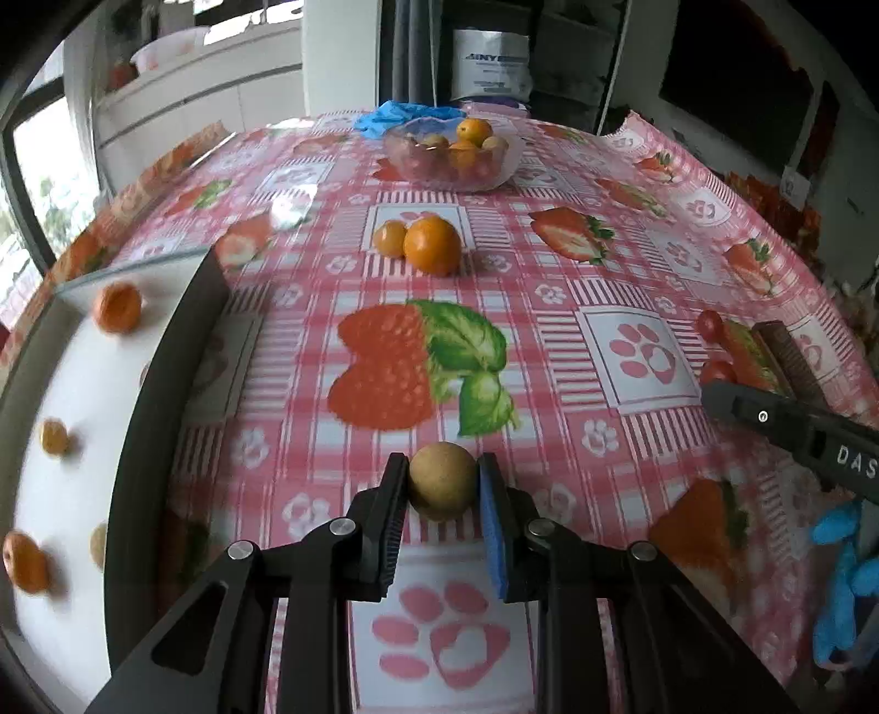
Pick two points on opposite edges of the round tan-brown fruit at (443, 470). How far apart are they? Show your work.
Real size ≈ 2.7 cm
Opposite edges: (443, 441), (443, 522)
Size in the image = 522 - 441 = 81 px
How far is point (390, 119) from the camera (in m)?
0.349
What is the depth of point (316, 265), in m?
0.195
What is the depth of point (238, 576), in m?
0.054
